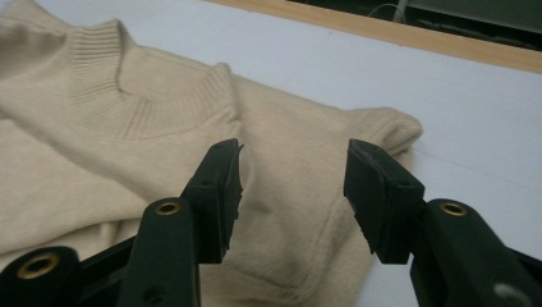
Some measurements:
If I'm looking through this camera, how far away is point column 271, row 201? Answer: 6.5 inches.
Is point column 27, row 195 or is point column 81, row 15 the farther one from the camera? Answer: Point column 81, row 15.
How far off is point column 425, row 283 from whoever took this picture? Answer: 2.6 inches.
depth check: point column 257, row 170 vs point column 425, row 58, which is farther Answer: Point column 425, row 58.
